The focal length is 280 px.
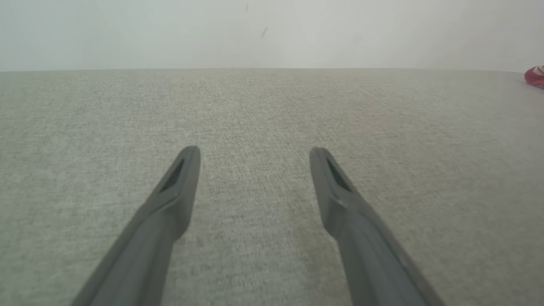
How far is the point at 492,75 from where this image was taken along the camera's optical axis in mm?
398

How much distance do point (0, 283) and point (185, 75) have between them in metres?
0.190

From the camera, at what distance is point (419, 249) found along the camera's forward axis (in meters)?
0.114

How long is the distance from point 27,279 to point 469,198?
0.183 meters

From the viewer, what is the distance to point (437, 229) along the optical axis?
0.407 feet

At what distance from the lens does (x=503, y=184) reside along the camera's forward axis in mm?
159

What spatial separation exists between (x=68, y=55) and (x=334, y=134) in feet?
1.300

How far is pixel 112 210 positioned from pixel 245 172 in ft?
0.190

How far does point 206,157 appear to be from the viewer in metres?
0.134

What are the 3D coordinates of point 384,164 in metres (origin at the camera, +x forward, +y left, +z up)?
(0.155, -0.060, -0.006)

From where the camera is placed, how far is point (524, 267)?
11.7cm

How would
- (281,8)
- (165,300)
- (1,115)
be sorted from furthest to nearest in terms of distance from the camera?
(281,8) → (1,115) → (165,300)

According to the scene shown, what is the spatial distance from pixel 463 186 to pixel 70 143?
20.1 centimetres

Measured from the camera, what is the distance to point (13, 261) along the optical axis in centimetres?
7.9

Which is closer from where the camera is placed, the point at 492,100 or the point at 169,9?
the point at 492,100

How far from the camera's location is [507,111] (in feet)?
0.869

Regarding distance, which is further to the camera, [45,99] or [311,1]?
[311,1]

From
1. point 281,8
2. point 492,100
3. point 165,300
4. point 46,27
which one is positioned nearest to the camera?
point 165,300

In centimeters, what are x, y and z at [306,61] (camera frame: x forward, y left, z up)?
(49.8, -6.3, 16.7)

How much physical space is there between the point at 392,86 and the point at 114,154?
25.2cm

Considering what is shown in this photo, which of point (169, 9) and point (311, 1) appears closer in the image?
point (169, 9)

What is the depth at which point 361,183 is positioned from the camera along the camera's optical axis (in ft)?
0.455

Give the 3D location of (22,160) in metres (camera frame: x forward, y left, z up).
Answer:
(0.112, 0.112, -0.004)
